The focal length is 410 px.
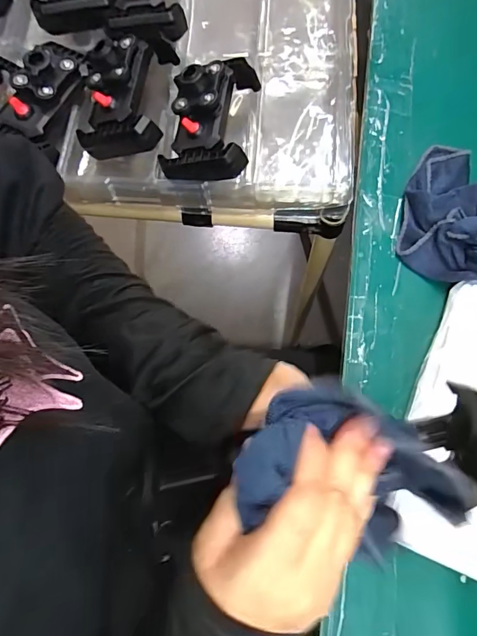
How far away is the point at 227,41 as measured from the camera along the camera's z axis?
0.519 meters

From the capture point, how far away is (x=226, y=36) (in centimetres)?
52.1

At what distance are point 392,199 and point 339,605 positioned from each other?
1.192ft

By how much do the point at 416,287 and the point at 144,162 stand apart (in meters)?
0.322

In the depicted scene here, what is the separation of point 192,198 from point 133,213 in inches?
3.03

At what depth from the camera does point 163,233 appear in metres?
1.173

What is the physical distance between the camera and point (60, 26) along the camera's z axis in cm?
48.5

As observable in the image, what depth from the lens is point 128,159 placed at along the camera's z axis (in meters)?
0.469

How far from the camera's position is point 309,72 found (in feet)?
1.569

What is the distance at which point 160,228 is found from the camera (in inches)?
45.92

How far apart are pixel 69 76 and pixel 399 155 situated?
356 millimetres

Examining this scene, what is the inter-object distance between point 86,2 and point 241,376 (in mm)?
475

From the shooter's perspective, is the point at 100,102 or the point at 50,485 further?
the point at 100,102

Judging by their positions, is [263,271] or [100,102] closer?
[100,102]

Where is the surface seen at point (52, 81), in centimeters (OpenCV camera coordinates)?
(-18.6, -24.3, 44.1)

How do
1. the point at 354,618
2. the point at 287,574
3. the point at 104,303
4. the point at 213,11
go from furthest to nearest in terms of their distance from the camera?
the point at 213,11 → the point at 354,618 → the point at 104,303 → the point at 287,574

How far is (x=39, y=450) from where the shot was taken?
0.189 meters

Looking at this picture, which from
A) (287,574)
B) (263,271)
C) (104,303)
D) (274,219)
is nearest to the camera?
(287,574)

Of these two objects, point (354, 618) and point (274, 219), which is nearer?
point (354, 618)

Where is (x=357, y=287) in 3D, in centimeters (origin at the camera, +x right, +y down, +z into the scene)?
(11.5, -2.9, 38.1)

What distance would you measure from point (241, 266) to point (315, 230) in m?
0.735

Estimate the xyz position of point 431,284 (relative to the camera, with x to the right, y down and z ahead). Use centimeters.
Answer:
(18.4, -3.2, 37.1)

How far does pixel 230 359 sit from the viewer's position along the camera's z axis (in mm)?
245
